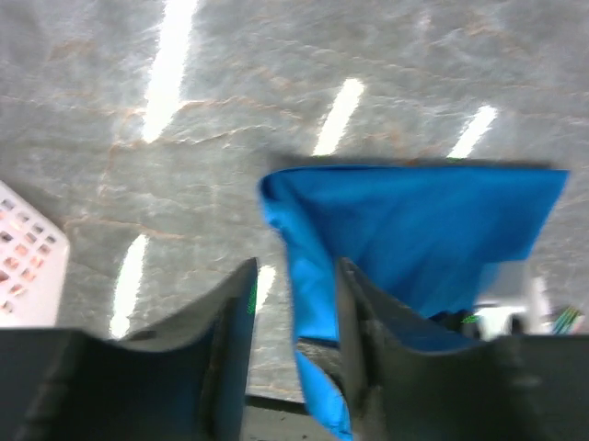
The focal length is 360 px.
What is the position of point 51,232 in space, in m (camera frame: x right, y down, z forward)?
(-0.167, 0.007, 0.240)

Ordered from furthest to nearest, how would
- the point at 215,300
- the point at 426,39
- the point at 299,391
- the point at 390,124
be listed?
the point at 299,391, the point at 390,124, the point at 426,39, the point at 215,300

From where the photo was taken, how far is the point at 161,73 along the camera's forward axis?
0.201m

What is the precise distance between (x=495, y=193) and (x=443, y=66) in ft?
0.341

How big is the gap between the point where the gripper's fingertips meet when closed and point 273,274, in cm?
14.5

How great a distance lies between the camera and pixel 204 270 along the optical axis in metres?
0.285

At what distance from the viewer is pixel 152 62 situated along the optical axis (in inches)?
7.78

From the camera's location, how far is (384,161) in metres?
0.240

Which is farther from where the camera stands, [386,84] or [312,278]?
[312,278]

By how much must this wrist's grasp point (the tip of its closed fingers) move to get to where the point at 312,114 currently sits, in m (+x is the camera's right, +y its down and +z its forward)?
(0.009, -0.084, 0.070)

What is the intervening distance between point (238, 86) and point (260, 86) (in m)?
0.013

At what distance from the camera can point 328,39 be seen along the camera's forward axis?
0.645 feet

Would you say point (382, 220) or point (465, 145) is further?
point (382, 220)

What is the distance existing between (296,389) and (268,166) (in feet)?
0.865

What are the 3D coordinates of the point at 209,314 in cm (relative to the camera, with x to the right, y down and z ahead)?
(-2.2, 2.3, 8.8)

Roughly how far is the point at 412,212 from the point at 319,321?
0.107 meters

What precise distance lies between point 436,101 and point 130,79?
0.592ft

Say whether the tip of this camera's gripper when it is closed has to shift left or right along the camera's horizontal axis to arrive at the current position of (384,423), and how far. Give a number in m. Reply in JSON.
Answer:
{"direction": "right", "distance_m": 0.018}

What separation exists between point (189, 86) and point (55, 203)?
0.127 meters

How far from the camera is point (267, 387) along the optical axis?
1.249 feet

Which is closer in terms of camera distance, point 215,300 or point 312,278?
point 215,300

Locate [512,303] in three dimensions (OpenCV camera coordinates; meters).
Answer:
(0.108, 0.042, 0.182)

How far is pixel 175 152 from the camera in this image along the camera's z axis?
0.746ft

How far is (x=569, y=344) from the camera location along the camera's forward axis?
3.3 cm

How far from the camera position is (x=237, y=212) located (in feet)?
0.840

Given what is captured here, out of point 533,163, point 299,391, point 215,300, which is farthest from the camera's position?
point 299,391

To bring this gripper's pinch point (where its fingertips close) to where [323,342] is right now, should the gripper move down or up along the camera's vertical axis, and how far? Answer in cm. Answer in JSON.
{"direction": "down", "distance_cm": 7.5}
